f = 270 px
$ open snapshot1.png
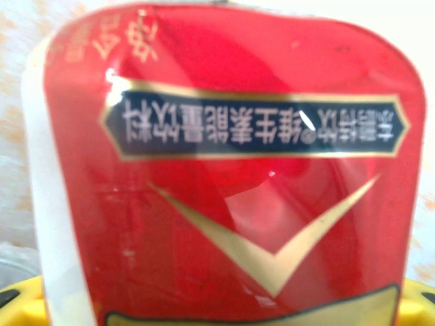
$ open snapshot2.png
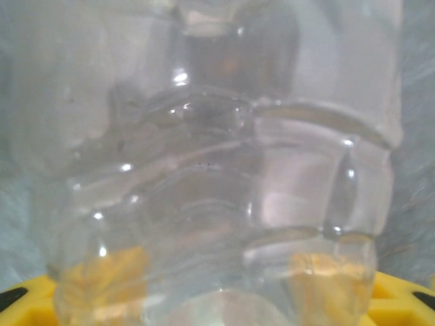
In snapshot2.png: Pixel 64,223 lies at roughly 20.5 centimetres from the camera.
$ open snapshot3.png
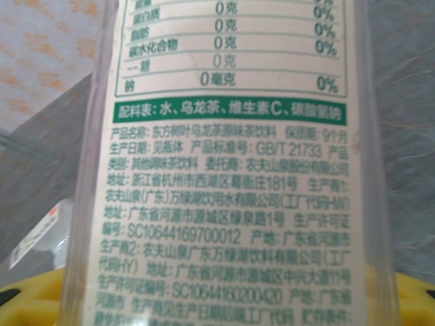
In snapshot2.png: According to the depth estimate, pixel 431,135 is 36.3 centimetres from the camera.
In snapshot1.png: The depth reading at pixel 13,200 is 38.4 centimetres.
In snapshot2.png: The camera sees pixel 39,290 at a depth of 6.4 centimetres.
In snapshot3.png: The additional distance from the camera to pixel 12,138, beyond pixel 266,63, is 62.7 centimetres.
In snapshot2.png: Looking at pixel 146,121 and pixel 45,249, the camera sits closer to pixel 45,249.
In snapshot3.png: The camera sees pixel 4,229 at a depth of 47.1 centimetres.
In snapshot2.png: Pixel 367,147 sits 32.0 centimetres from the camera.
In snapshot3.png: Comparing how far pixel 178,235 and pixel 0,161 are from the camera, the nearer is pixel 178,235.
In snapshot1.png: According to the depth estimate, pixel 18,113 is 35.3 centimetres from the camera.
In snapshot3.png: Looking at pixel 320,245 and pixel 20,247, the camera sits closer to pixel 320,245.
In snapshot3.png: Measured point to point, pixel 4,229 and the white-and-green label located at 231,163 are 58.3 centimetres apart.
